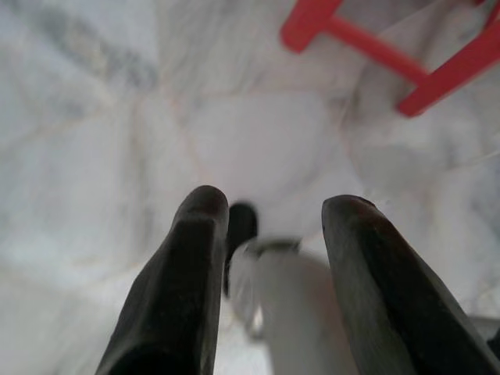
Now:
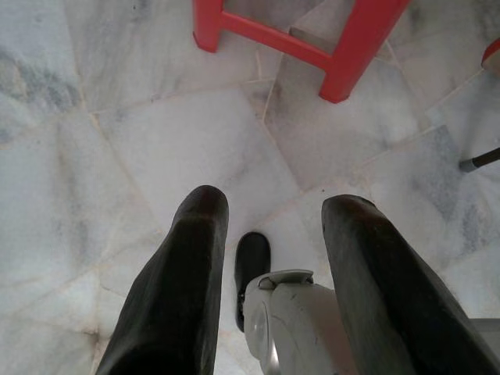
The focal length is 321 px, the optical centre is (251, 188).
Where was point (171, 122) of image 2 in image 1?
[249, 117]
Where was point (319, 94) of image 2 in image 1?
[395, 108]
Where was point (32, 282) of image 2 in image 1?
[91, 263]
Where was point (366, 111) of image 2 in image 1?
[436, 129]
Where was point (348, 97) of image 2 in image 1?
[422, 113]
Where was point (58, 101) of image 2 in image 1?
[136, 82]
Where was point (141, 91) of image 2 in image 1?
[222, 82]
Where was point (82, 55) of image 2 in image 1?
[166, 39]
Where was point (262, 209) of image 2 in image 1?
hidden
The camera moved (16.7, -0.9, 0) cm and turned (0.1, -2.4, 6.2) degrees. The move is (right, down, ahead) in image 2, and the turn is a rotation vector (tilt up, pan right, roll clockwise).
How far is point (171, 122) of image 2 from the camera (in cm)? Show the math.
In image 1: (249, 117)
Lens distortion: small
Without the rotation = (249, 117) rotated by (-0.1, 2.4, -6.2) degrees = (255, 117)
Disparity in x = 255 − 171 = 84 px
Pixels from centre = 255 − 251 = 4 px
Depth = (focal length × move right − pixels from centre × move ahead) ÷ disparity = (321 × 16.7 − 4 × 0) ÷ 84 = (5360.7 − 0) ÷ 84 = 5360.7 ÷ 84 = 63.8 cm
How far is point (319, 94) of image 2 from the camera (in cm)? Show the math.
In image 1: (395, 108)
Lens distortion: small
Without the rotation = (395, 108) rotated by (-0.1, 2.4, -6.2) degrees = (402, 91)
Disparity in x = 402 − 319 = 83 px
Pixels from centre = 402 − 251 = 151 px
Depth = (focal length × move right − pixels from centre × move ahead) ÷ disparity = (321 × 16.7 − 151 × 0) ÷ 83 = (5360.7 − 0) ÷ 83 = 5360.7 ÷ 83 = 64.6 cm
